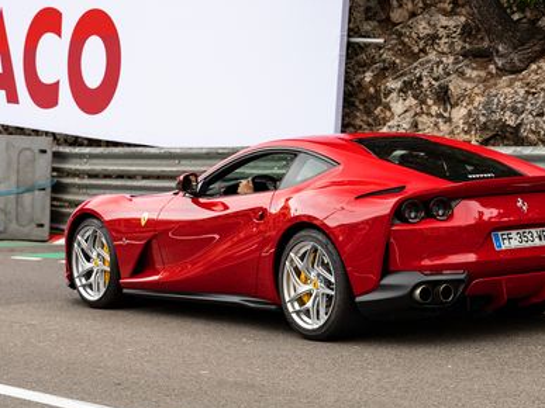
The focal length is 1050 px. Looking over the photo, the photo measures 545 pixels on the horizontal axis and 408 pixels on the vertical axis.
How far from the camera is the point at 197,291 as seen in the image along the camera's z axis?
24.6 ft

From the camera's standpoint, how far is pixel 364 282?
6.26m

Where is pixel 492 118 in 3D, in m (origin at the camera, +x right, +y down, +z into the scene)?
(3.13, -1.21, 14.90)

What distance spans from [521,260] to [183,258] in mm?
2476

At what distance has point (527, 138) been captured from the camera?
1450 cm

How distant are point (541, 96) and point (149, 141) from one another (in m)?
5.88

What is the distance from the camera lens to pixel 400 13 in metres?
17.1

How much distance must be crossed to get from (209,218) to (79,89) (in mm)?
10366

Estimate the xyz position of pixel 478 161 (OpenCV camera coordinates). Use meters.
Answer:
(1.36, -0.28, 6.92)

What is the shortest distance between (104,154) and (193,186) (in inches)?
271

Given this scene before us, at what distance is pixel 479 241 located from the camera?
6188mm

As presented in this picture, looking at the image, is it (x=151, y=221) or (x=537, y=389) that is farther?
(x=151, y=221)

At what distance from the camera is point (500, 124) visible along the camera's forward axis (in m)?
14.8

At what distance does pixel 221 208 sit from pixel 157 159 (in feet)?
21.5

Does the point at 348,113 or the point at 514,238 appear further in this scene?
the point at 348,113

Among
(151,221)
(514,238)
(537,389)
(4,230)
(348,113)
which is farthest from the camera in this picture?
(348,113)

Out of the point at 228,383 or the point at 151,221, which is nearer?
the point at 228,383

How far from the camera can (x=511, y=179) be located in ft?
20.9

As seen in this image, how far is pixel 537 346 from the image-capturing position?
6.39 m

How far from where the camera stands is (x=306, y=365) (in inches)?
238

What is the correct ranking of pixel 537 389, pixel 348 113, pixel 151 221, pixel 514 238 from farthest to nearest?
pixel 348 113 → pixel 151 221 → pixel 514 238 → pixel 537 389

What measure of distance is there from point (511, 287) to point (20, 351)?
3.06m

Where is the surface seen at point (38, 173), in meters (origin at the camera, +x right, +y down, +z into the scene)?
(-3.21, -0.42, 14.40)
